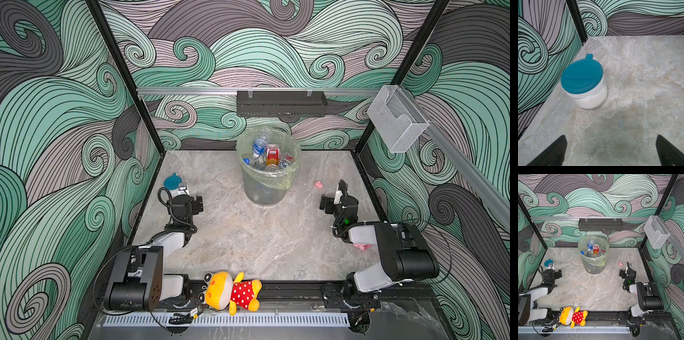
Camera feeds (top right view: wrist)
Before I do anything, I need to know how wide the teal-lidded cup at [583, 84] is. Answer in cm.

about 10.7cm

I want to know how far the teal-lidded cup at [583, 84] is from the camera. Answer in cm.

about 16.7cm

